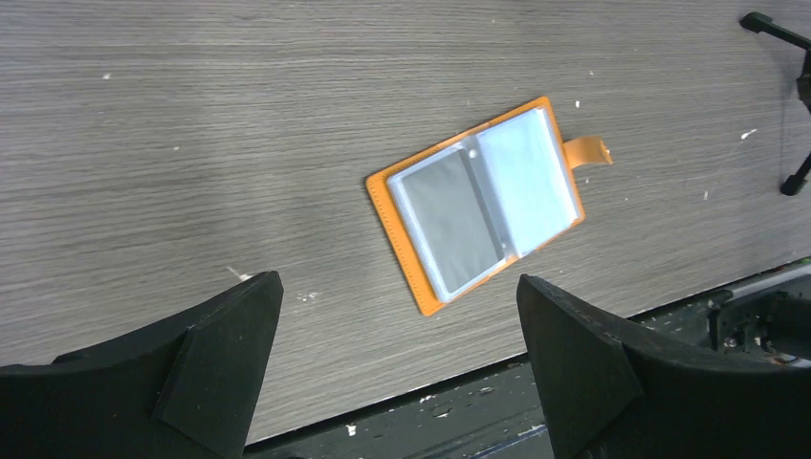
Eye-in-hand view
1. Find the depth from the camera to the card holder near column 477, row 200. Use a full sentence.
The card holder near column 477, row 200 has a depth from the camera of 29 centimeters.
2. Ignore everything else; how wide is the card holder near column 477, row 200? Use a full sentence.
The card holder near column 477, row 200 is approximately 10 centimeters in width.
